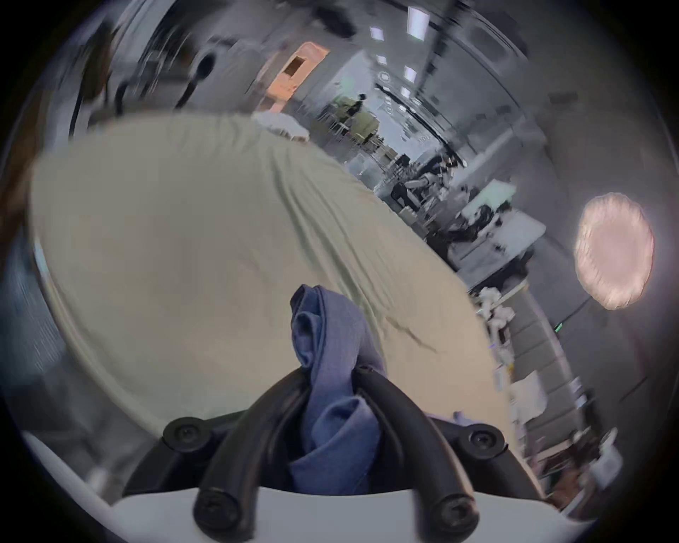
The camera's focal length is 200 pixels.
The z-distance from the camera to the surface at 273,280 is 0.29 metres.
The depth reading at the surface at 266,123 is 0.72 metres.
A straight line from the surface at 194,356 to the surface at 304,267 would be 0.23 metres long.
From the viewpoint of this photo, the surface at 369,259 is 0.51 metres away.
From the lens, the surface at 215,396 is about 0.15 metres away.
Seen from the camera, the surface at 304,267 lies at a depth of 0.35 metres.
